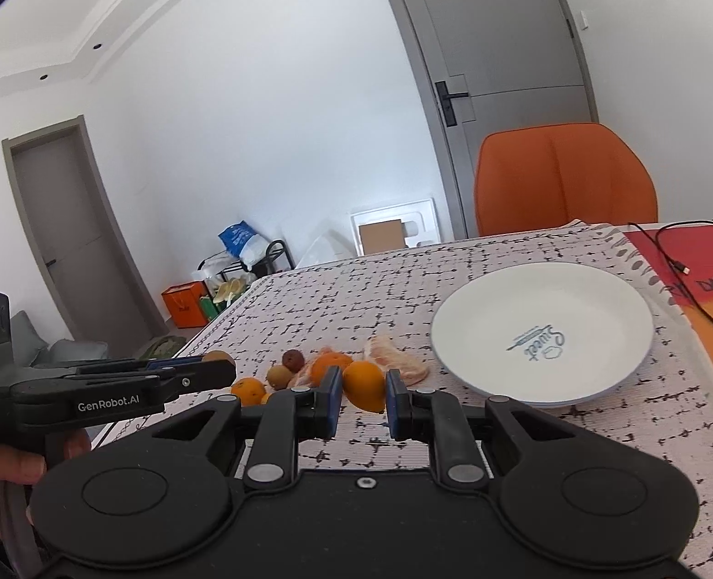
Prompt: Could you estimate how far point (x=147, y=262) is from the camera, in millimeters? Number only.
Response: 2526

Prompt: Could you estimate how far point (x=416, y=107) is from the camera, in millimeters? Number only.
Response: 1518

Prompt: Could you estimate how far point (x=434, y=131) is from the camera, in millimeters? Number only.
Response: 1550

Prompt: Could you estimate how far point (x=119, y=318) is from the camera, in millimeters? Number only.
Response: 2271

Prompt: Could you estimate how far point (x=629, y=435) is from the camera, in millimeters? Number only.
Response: 166

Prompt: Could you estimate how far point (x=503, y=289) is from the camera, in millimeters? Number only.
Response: 345

